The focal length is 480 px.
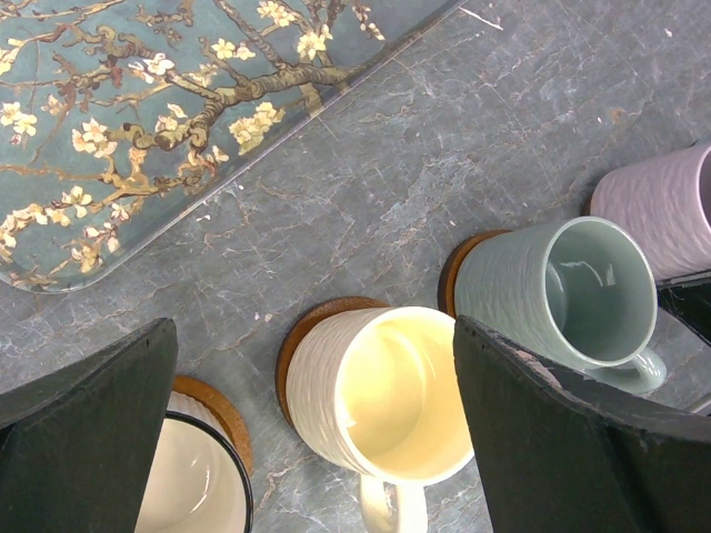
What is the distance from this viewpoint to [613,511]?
7.2 centimetres

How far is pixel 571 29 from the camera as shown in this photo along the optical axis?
0.457 metres

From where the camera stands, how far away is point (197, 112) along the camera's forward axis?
31.8 cm

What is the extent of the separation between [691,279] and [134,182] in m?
0.405

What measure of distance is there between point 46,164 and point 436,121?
28.2 cm

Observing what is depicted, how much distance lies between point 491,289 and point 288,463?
0.176 metres

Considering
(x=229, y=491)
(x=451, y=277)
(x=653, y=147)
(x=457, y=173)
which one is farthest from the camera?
(x=653, y=147)

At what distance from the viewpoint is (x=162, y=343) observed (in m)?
0.131

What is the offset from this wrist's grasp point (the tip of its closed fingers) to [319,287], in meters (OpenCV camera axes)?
(-0.012, -0.005, 0.189)

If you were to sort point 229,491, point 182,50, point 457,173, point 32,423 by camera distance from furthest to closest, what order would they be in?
1. point 457,173
2. point 182,50
3. point 229,491
4. point 32,423

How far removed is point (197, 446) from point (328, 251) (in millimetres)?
159

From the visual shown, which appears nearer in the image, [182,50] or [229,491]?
[229,491]

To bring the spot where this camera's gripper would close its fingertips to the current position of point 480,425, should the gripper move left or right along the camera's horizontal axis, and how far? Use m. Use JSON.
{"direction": "right", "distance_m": 0.045}

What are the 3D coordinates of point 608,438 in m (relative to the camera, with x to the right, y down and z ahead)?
(0.037, 0.025, 0.073)

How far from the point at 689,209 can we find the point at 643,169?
0.199 ft

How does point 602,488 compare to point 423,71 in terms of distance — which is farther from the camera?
point 423,71

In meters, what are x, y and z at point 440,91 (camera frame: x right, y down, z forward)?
(0.068, -0.142, 0.396)

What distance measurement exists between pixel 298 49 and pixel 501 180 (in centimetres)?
19.2

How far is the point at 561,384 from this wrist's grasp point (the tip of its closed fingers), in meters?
0.076

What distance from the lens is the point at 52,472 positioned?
0.248 ft

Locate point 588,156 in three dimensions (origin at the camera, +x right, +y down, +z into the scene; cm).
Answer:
(20.6, -9.8, 44.2)

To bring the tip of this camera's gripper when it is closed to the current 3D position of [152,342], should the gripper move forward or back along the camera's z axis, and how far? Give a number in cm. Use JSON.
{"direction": "back", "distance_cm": 2.6}

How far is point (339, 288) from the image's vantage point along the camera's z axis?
342 millimetres

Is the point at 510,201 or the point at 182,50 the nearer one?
the point at 182,50

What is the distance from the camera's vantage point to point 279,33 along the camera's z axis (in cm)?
34.6

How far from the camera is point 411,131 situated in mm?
381

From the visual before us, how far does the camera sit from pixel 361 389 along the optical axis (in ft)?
1.074
